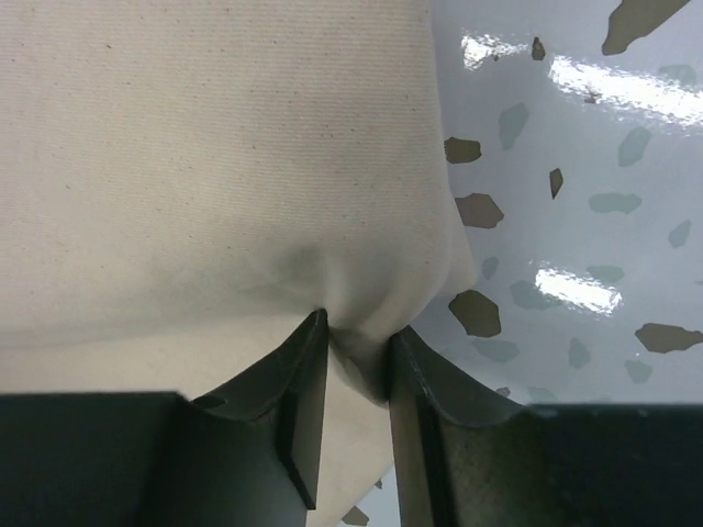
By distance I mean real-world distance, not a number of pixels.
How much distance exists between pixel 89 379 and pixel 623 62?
0.249 m

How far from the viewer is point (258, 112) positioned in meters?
0.118

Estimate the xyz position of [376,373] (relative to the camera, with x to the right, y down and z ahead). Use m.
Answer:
(0.006, 0.037, 0.153)

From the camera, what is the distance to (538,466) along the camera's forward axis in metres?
0.032

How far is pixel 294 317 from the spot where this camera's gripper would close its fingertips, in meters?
0.026

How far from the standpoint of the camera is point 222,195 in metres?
0.132

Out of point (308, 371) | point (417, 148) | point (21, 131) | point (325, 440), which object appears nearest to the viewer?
point (308, 371)

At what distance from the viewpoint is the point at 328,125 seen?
0.116 meters

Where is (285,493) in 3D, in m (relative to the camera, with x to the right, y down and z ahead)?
(-0.012, 0.034, 0.066)

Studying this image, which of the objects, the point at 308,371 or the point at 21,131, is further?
the point at 21,131

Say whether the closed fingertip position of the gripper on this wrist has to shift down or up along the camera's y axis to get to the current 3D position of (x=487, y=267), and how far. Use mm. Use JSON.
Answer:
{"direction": "up", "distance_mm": 19}

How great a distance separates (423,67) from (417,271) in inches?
2.24

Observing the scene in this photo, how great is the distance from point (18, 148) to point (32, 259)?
4.6cm

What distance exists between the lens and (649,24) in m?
0.114

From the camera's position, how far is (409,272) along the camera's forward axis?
13.2 cm

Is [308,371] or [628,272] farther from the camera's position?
[628,272]

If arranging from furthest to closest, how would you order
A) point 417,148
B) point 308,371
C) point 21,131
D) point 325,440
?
1. point 325,440
2. point 21,131
3. point 417,148
4. point 308,371

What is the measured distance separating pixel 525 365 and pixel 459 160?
3.09 inches

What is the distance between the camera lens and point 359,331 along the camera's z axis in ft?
0.482

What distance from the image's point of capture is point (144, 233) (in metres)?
0.148

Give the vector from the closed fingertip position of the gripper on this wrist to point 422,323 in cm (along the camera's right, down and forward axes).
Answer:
(2.5, 0.2, 1.5)

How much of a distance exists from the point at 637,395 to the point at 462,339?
0.063 metres

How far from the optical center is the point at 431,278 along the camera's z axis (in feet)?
0.440

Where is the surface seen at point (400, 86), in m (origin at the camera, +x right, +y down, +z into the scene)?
(0.010, -0.048, 0.111)

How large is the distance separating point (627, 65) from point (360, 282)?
9.7 centimetres

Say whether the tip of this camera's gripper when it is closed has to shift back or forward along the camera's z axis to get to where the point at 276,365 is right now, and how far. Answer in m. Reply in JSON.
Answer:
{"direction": "back", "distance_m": 0.054}

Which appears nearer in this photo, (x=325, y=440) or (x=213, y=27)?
(x=213, y=27)
